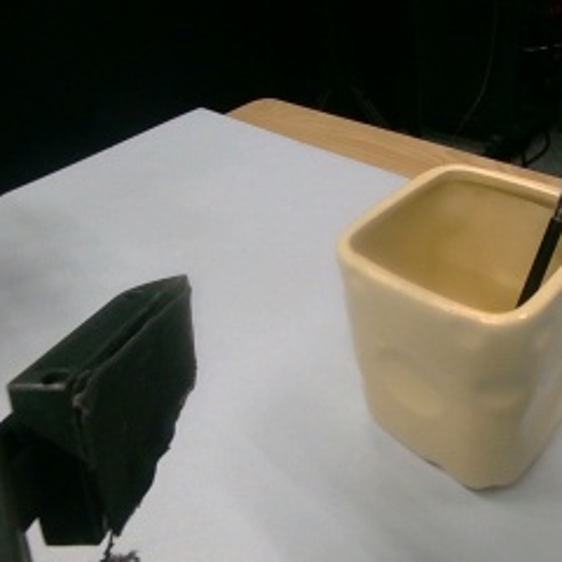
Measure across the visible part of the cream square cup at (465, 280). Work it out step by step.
Actual size: about 12.9 cm
Opposite edges: (421, 458), (493, 172)
Size in the image = sqrt((493 - 421)^2 + (458 - 172)^2) = 295 px
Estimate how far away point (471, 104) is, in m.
1.656
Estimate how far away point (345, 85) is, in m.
1.589
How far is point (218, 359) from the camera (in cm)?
30.7
